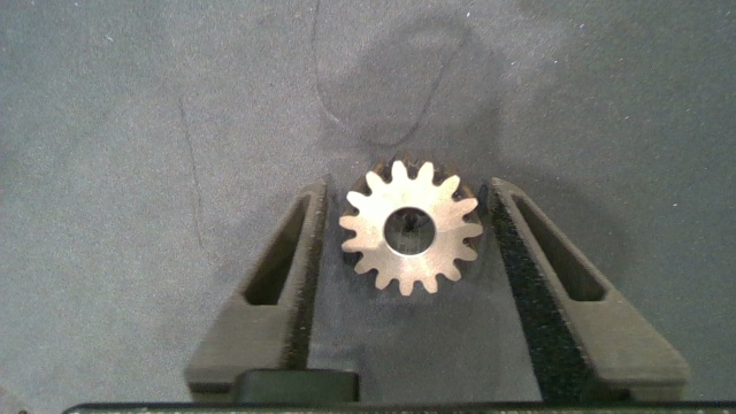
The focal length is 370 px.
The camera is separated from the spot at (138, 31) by 12.6 cm.
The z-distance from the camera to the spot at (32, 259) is 15.9 cm.
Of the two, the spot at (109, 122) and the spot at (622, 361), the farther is the spot at (109, 122).
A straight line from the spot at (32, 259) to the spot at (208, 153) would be 9.9 cm long.
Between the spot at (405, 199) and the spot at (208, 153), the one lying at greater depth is the spot at (208, 153).
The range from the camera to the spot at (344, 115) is 12.6 cm.
